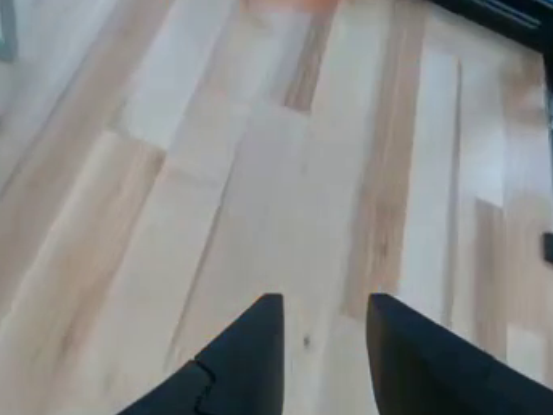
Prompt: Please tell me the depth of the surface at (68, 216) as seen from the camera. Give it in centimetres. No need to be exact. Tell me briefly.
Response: Estimated at 31 cm.

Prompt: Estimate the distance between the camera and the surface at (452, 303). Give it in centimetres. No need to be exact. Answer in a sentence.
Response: It's 37 cm away.

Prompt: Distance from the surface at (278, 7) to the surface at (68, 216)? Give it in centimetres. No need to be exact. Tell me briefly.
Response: Best guess: 27 cm.

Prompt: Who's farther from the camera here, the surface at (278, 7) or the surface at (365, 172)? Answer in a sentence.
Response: It would be the surface at (278, 7).

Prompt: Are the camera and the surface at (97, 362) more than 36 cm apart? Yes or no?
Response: No

